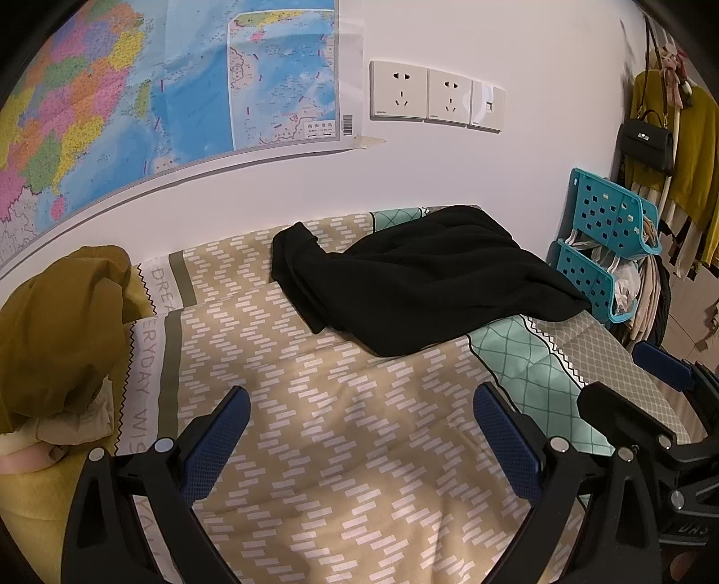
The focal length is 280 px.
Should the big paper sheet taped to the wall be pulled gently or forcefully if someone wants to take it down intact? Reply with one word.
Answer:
Gently
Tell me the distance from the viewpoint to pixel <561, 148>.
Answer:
The depth is 481 mm.
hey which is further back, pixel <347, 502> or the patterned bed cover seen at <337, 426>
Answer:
I think the patterned bed cover seen at <337, 426>.
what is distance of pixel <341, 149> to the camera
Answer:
Somewhere near 356 mm.
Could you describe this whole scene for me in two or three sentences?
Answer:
This looks like a bedroom corner, with a patterned cover spread over a bed and a black cloth lying on top of it. A colourful map and white electrical sockets are on the wall, and a brown cloth is heaped on the left. On the right are blue plastic baskets, hanging clothes and a black handbag.
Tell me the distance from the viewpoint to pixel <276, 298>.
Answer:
Close to 302 mm.
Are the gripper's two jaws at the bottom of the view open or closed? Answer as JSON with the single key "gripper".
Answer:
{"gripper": "open"}
